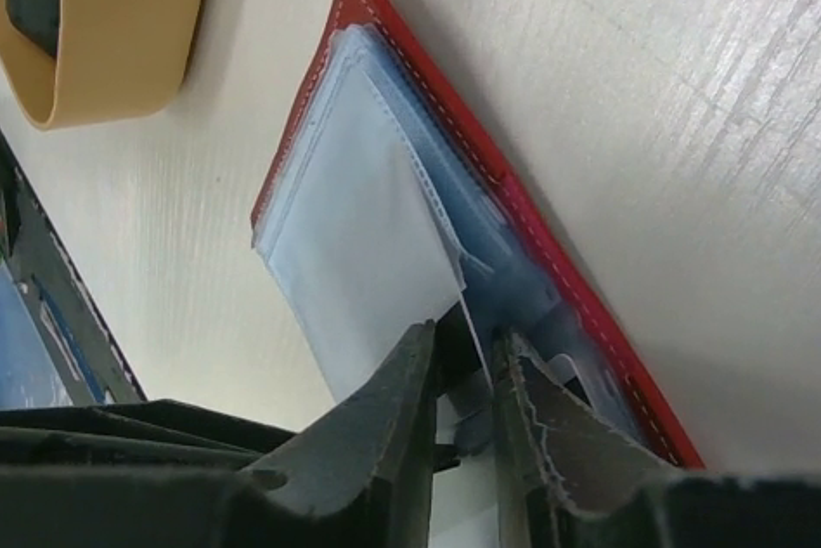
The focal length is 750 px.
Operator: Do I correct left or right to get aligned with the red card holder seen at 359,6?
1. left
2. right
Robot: 1.
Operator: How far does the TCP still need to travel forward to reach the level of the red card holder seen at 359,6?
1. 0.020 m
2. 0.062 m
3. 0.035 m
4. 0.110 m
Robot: 2.
